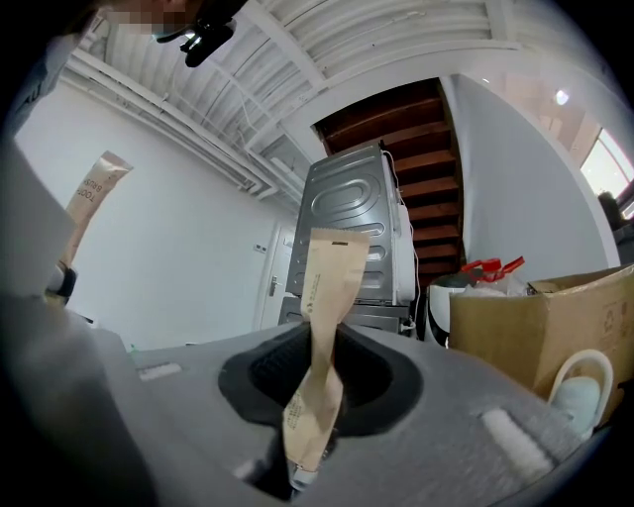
Q1. Depth reading at the surface at 402,133? (Unit: m)
A1. 1.14 m

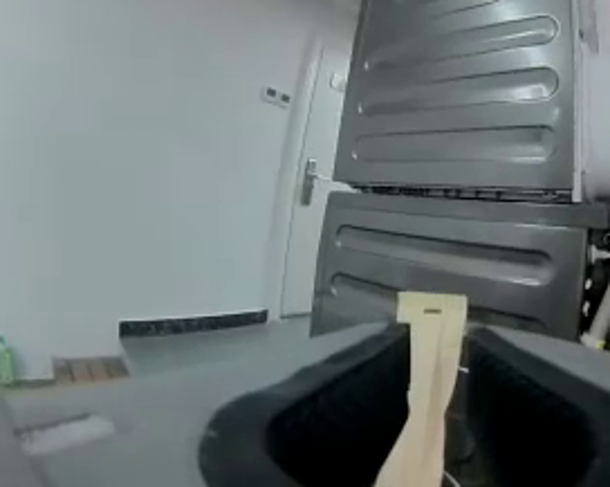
Q2. Depth reading at the surface at 555,268? (Unit: m)
A2. 0.38 m

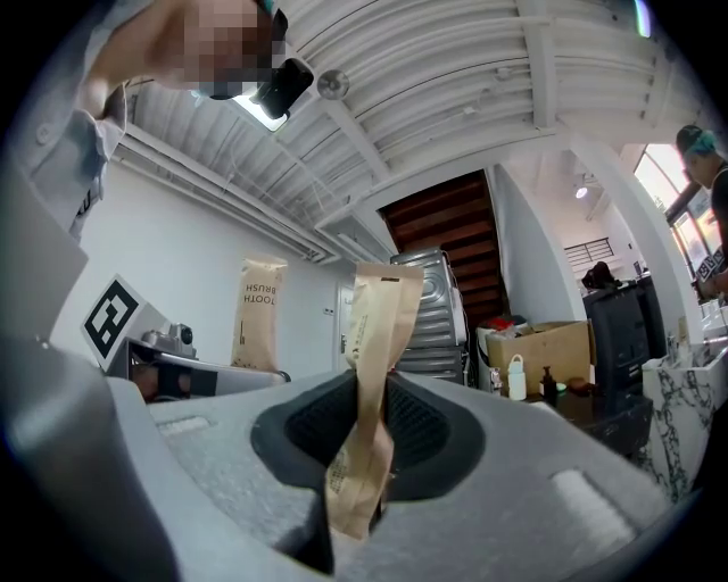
Q3. Depth reading at the surface at 468,306? (Unit: m)
A3. 2.78 m

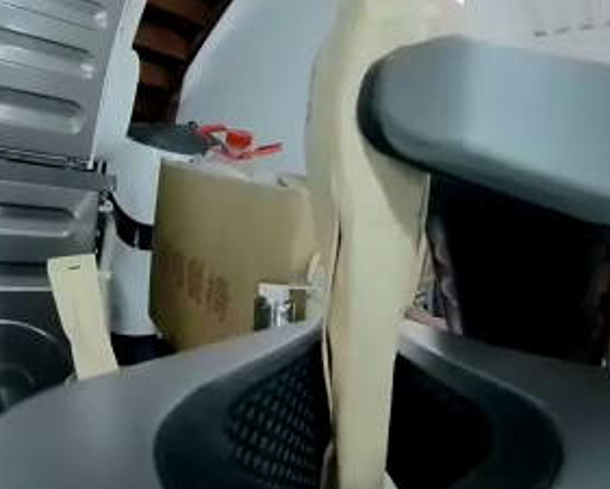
Q4. Depth reading at the surface at 118,246? (Unit: m)
A4. 1.22 m

